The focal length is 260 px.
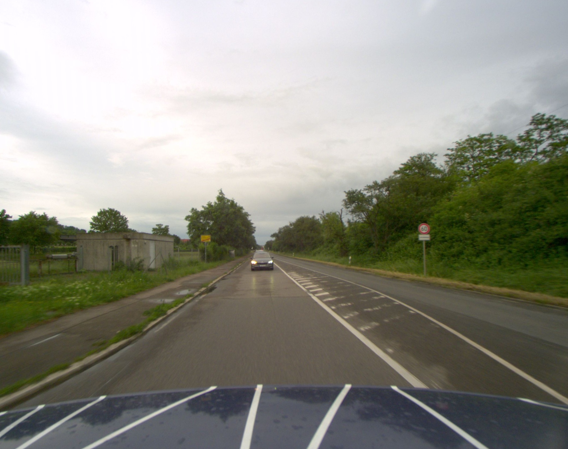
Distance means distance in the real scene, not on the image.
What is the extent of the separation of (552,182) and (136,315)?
64.2ft

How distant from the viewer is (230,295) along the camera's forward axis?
970cm

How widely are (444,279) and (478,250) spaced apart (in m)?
4.40

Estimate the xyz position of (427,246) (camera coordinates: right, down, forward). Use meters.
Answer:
(10.78, 1.81, 21.04)

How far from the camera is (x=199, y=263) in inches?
885

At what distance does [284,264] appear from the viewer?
25.7 metres

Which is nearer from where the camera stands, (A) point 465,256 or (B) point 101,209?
(A) point 465,256

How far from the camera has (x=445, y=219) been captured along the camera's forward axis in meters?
18.6

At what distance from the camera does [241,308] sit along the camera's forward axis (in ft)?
24.2

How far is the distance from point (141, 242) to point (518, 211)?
24.1m

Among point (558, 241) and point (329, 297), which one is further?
point (558, 241)

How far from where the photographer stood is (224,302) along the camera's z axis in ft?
26.8

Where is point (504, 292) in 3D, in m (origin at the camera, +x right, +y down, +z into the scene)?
(7.34, 2.33, 9.34)

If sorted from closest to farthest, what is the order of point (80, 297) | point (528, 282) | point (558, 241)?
point (80, 297) < point (528, 282) < point (558, 241)

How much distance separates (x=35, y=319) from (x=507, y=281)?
51.0ft

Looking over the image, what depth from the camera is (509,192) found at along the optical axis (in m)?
15.8

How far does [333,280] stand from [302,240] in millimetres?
53391

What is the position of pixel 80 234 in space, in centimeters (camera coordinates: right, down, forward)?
(-1665, 82, 1981)

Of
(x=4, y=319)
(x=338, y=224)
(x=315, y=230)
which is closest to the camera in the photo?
(x=4, y=319)

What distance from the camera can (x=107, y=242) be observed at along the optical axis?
20.0 metres

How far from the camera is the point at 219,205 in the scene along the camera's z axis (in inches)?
1511

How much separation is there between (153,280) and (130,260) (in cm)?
1043

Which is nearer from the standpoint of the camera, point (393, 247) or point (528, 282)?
point (528, 282)
